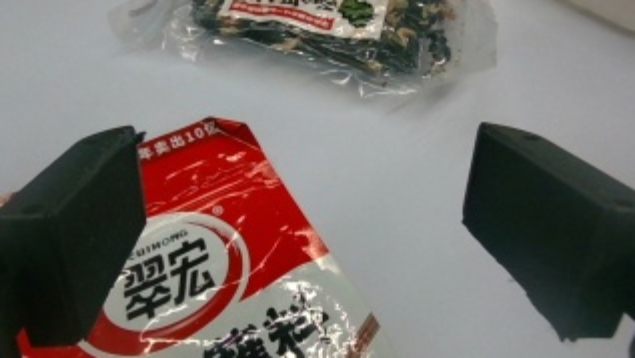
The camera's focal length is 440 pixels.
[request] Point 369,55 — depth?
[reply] The range from the camera to point 369,55 is 29.6 cm.
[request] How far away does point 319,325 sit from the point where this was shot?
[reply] Point 319,325 sits 19.3 cm from the camera.
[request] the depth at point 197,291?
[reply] Relative to the camera, point 197,291 sits at a depth of 19.9 cm.
